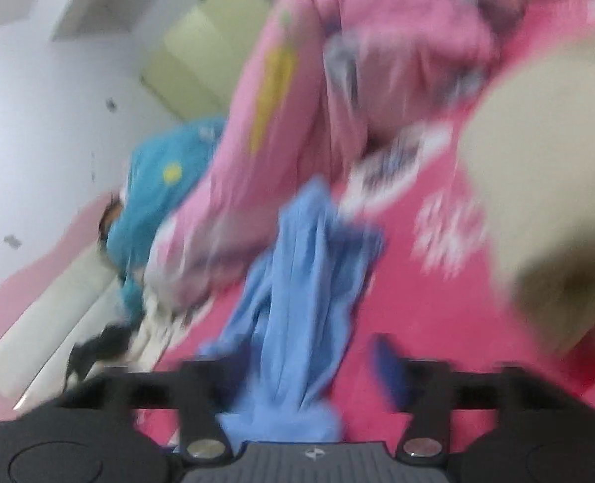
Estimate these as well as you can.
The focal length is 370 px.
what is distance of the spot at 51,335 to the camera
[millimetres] Approximately 1123mm.
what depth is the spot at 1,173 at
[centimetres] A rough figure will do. I'd estimate 130cm.
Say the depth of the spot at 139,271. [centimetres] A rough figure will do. 97cm.
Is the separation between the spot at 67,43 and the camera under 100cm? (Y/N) N.
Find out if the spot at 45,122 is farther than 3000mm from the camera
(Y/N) N.
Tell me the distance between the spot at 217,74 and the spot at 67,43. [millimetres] I get 1165mm.
